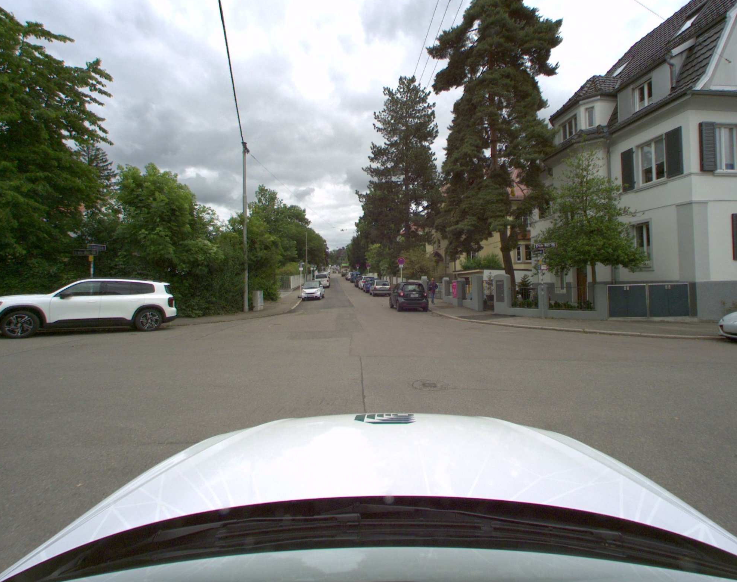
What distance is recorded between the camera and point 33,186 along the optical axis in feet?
40.6

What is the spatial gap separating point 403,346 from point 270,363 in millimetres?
3126

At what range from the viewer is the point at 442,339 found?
31.7ft

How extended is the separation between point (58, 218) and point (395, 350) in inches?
563

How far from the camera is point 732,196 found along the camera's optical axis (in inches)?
507

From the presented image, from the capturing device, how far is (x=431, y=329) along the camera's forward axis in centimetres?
1205

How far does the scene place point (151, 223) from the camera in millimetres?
14527

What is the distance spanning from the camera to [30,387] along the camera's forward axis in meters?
5.55

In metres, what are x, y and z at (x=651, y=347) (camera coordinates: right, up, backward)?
(6.55, -1.30, -8.23)

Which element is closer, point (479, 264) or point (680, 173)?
point (680, 173)

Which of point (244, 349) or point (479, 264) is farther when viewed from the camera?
point (479, 264)

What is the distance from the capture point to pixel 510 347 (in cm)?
839

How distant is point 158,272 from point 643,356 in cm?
1661

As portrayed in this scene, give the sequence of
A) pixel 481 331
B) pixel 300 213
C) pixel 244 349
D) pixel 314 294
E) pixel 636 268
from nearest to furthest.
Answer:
pixel 244 349, pixel 481 331, pixel 636 268, pixel 314 294, pixel 300 213

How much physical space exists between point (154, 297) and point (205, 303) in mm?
5263

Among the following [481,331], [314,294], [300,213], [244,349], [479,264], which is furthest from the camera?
[300,213]

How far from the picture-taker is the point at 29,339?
991cm

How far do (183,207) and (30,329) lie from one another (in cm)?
707

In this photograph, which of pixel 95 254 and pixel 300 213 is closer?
pixel 95 254

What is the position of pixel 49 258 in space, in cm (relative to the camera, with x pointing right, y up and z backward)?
(-1162, 118, -1354)

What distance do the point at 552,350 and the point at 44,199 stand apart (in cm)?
1928

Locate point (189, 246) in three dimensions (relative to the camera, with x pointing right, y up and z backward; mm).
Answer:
(-7477, 1847, -15341)

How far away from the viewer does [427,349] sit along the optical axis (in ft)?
27.2
